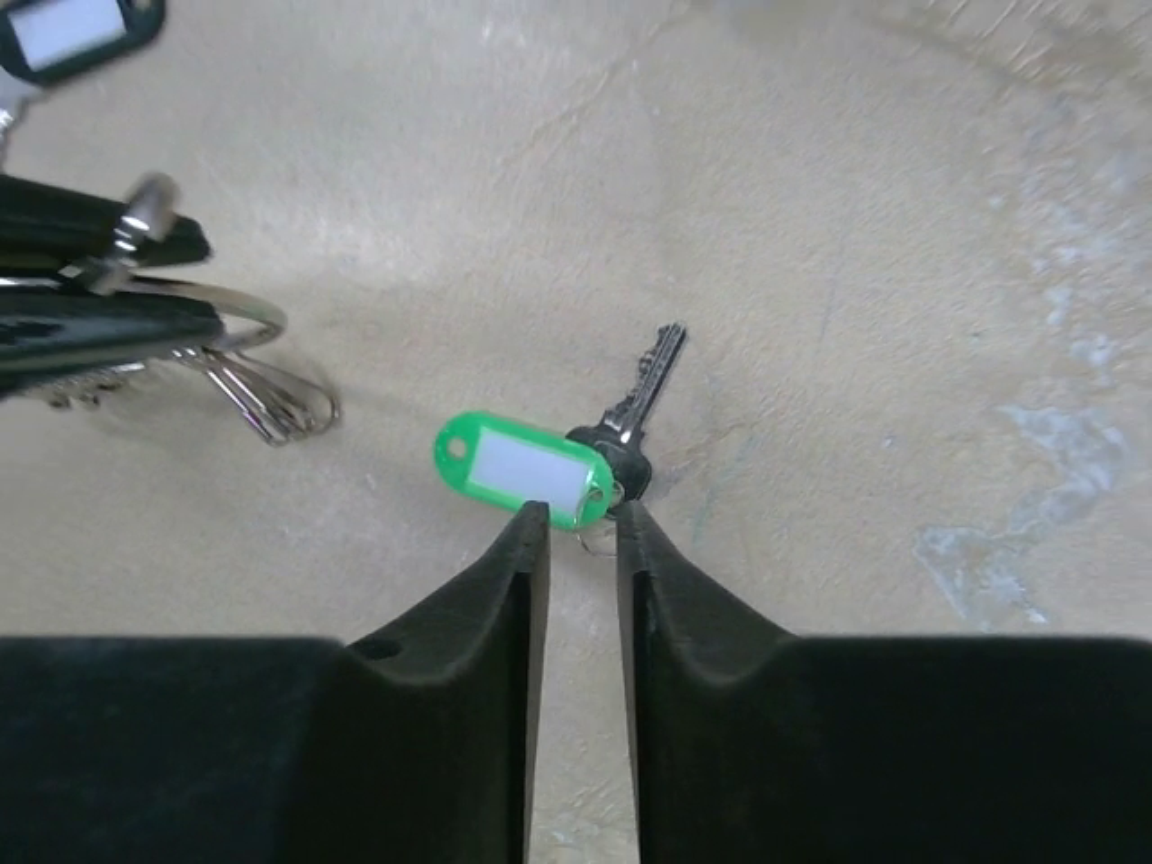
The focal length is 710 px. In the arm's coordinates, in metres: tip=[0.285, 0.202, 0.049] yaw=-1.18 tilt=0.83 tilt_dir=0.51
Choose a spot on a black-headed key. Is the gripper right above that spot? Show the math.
Black-headed key: at (618, 436)
Spot straight below the gripper: (600, 495)
Gap right in the picture ≈ 0.004 m
Gap up in the picture ≈ 0.015 m
Picture right, in the arm's axes = (cos(yaw), sin(yaw)) = (cos(-1.18), sin(-1.18)) = (0.381, -0.925)
Picture up, in the arm's axes = (-sin(yaw), cos(yaw)) = (0.925, 0.381)
Move = gap right * picture right + gap up * picture up = 0.004 * (0.381, -0.925) + 0.015 * (0.925, 0.381) = (0.015, 0.002) m
New position = tip + move = (0.285, 0.202) + (0.015, 0.002) = (0.300, 0.204) m
Length of the move = sqrt(0.015^2 + 0.002^2) = 0.015 m
Lined up (within 0.02 m)? 0.015 < 0.02, so yes
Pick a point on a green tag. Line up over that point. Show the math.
Green tag: at (506, 463)
Spot straight below the gripper: (600, 495)
Gap right in the picture ≈ -0.025 m
Gap up in the picture ≈ 0.008 m
Picture right, in the arm's axes = (cos(yaw), sin(yaw)) = (cos(-1.18), sin(-1.18)) = (0.381, -0.925)
Picture up, in the arm's axes = (-sin(yaw), cos(yaw)) = (0.925, 0.381)
Move = gap right * picture right + gap up * picture up = -0.025 * (0.381, -0.925) + 0.008 * (0.925, 0.381) = (-0.002, 0.026) m
New position = tip + move = (0.285, 0.202) + (-0.002, 0.026) = (0.283, 0.228) m
Length of the move = sqrt((-0.002)^2 + 0.026^2) = 0.026 m
Lined up already (within 0.02 m)? 0.026 >= 0.02, so no
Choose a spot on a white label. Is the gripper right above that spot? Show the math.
White label: at (58, 31)
Spot straight below the gripper: (600, 495)
Gap right in the picture ≈ -0.144 m
Gap up in the picture ≈ 0.123 m
Picture right, in the arm's axes = (cos(yaw), sin(yaw)) = (cos(-1.18), sin(-1.18)) = (0.381, -0.925)
Picture up, in the arm's axes = (-sin(yaw), cos(yaw)) = (0.925, 0.381)
Move = gap right * picture right + gap up * picture up = -0.144 * (0.381, -0.925) + 0.123 * (0.925, 0.381) = (0.059, 0.180) m
New position = tip + move = (0.285, 0.202) + (0.059, 0.180) = (0.344, 0.382) m
Length of the move = sqrt(0.059^2 + 0.180^2) = 0.189 m
Lined up (within 0.02 m)? 0.189 >= 0.02, so no
